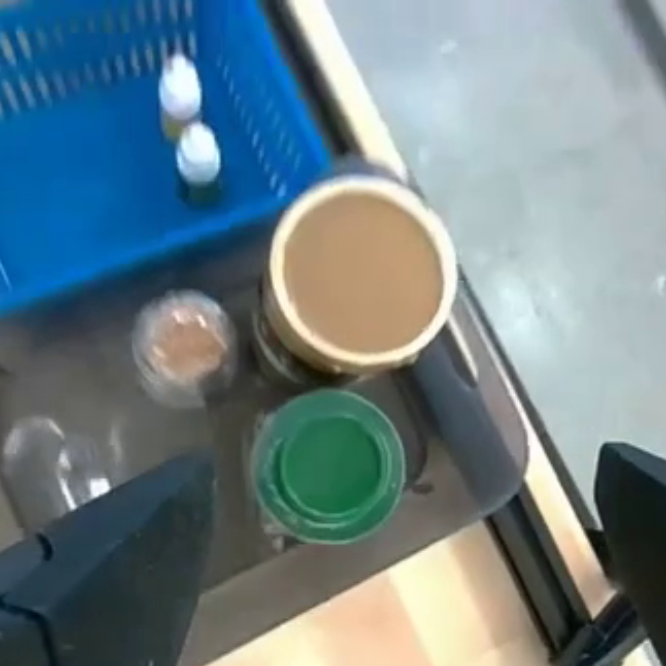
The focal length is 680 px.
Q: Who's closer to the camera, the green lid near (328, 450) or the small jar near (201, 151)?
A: the green lid
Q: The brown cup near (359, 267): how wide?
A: 5.9 centimetres
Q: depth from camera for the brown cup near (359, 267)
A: 20.7 centimetres
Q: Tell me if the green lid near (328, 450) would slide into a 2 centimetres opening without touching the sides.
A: no
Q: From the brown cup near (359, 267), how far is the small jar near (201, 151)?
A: 11.2 centimetres
